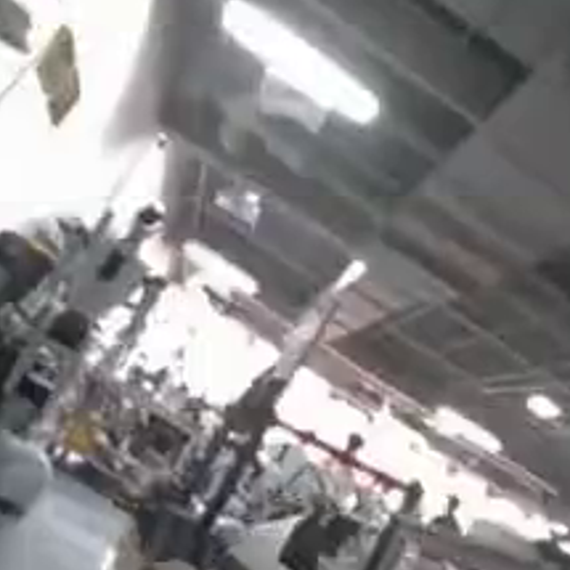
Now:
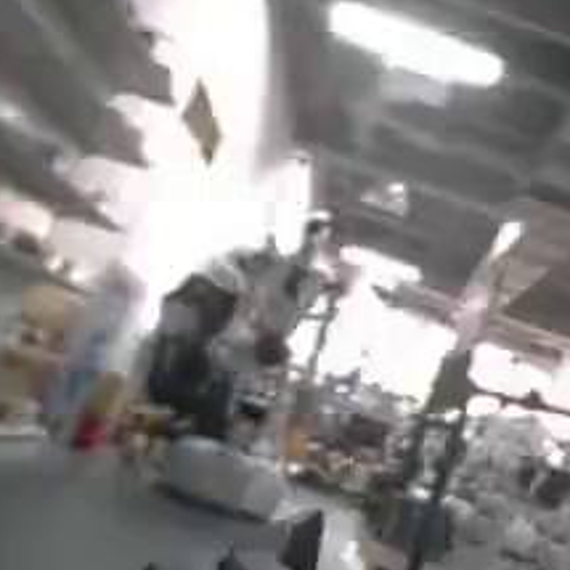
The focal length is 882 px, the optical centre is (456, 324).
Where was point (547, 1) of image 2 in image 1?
[437, 58]
